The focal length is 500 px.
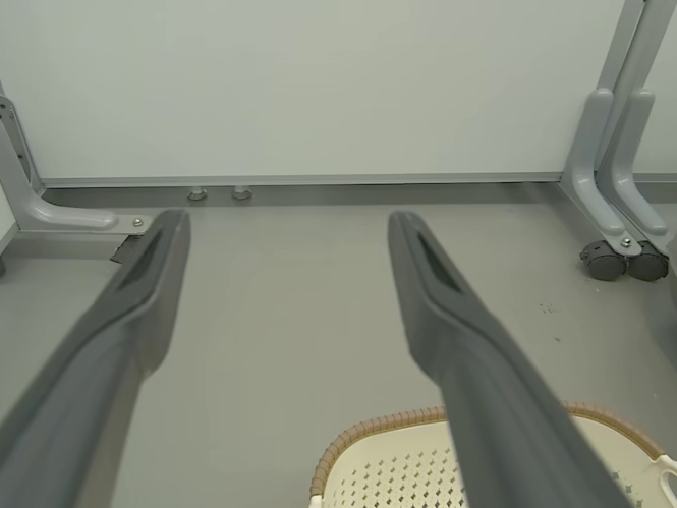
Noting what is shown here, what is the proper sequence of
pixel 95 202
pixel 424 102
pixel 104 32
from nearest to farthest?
pixel 104 32
pixel 424 102
pixel 95 202

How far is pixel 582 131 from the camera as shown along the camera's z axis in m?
0.859

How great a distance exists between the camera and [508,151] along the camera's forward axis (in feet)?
2.896

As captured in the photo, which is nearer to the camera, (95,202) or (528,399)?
(528,399)

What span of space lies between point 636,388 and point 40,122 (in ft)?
3.085

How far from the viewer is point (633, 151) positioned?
2.888ft

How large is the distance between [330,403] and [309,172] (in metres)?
0.400

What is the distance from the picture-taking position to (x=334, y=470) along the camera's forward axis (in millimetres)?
428

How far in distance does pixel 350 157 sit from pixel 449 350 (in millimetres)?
793

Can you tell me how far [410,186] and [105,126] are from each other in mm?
580

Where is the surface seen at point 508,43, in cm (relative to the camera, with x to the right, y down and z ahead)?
(25.6, -31.8, 75.5)

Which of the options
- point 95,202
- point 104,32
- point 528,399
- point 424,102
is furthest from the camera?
point 95,202

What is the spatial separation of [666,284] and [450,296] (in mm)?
884

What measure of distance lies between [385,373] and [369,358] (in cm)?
2.8

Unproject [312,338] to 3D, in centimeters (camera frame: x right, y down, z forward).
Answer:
(-3.7, 11.6, 70.9)

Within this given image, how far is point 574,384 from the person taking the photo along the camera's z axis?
2.239ft

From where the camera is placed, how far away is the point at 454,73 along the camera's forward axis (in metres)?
0.778

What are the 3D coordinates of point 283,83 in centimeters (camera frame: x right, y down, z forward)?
(-8.4, -26.6, 75.6)

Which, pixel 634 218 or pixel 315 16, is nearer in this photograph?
pixel 315 16

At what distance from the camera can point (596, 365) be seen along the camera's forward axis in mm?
707

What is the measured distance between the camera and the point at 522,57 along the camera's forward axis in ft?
2.537

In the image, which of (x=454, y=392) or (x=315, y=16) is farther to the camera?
(x=315, y=16)

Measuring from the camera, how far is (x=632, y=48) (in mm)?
785
